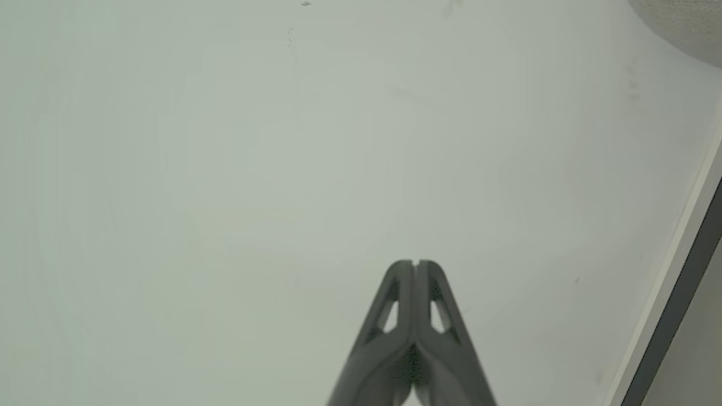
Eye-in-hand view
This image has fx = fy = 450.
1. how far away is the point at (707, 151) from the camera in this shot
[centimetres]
55.2 cm.
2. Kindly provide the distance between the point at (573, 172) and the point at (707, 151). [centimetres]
18.7 cm.
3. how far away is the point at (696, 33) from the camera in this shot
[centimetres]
28.6 cm.
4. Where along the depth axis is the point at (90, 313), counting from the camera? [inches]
27.4 in.
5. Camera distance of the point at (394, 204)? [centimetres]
60.6 cm.
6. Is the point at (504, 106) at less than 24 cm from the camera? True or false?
False.
